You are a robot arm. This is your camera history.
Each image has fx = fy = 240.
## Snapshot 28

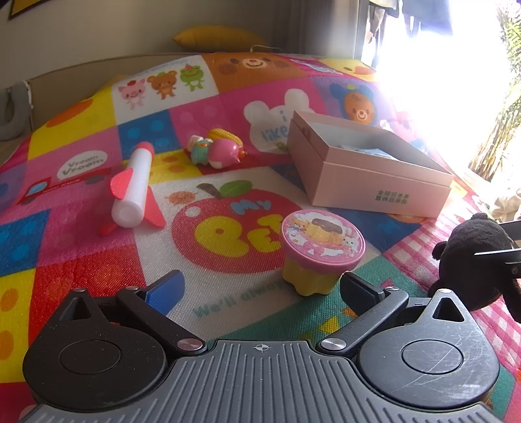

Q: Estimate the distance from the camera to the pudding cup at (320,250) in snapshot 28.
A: approximately 13.5 centimetres
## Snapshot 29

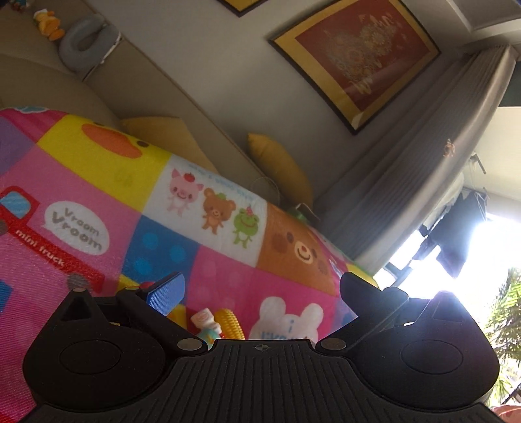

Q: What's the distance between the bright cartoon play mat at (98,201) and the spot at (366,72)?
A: approximately 141.3 centimetres
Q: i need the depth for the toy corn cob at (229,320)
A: approximately 29.6 centimetres
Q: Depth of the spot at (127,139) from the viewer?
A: approximately 32.1 centimetres
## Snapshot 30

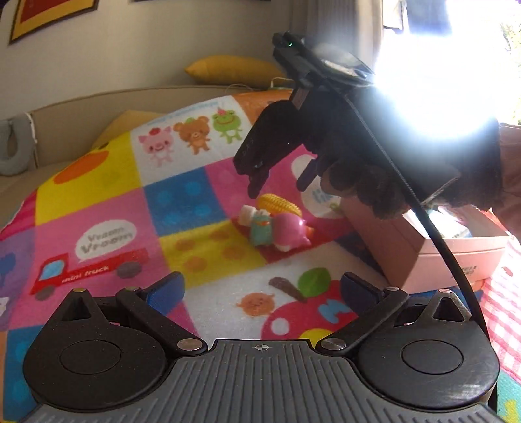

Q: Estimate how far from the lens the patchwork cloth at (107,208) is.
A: approximately 29.1 centimetres
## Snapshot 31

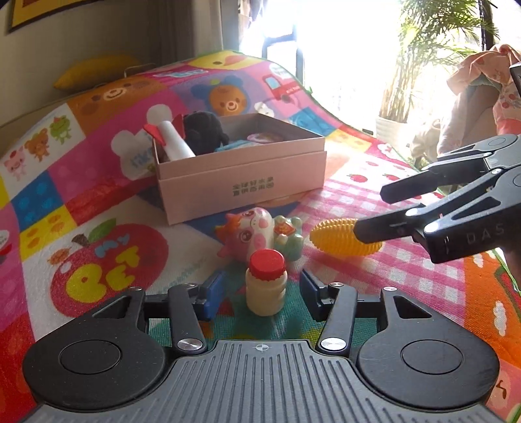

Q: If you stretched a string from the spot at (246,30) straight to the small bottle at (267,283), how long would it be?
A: approximately 163.6 centimetres
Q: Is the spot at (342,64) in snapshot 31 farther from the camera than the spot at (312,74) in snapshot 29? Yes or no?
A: yes
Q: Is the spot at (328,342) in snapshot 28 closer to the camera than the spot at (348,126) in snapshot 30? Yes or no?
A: yes
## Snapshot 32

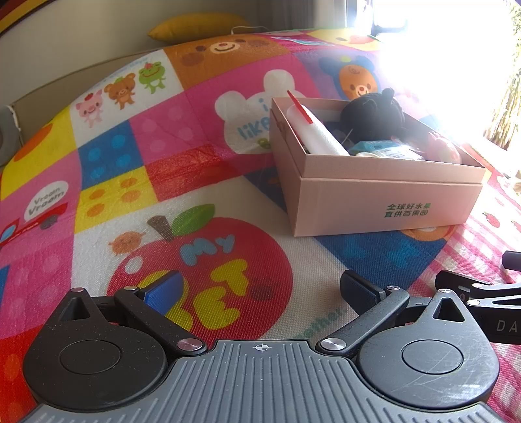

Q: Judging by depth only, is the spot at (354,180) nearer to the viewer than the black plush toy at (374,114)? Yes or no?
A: yes
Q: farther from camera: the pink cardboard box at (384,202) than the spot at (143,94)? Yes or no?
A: no
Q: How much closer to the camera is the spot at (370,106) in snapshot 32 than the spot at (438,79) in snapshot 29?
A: 82.1 centimetres
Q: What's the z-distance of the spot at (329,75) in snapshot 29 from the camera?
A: approximately 110.7 centimetres
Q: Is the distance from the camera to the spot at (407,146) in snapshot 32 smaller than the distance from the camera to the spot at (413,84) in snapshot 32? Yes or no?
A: yes
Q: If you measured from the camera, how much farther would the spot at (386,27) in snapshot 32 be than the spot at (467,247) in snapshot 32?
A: approximately 172.4 centimetres
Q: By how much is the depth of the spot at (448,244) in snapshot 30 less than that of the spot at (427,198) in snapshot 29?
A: 51.2 centimetres
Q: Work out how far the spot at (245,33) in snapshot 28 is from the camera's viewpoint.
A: approximately 82.3 centimetres
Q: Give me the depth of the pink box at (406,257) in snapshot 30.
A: approximately 19.9 centimetres
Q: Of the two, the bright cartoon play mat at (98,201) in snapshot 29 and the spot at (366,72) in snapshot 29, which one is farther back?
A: the spot at (366,72) in snapshot 29
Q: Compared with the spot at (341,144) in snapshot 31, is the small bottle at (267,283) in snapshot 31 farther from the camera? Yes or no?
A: no
